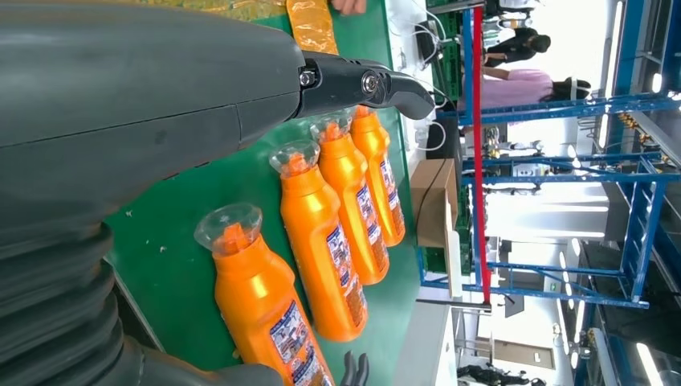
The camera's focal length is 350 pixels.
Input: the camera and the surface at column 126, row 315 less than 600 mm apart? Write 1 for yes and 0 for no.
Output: 1
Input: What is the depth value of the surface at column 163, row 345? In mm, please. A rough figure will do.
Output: 287
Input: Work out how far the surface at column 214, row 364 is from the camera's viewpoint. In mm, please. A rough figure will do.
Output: 336
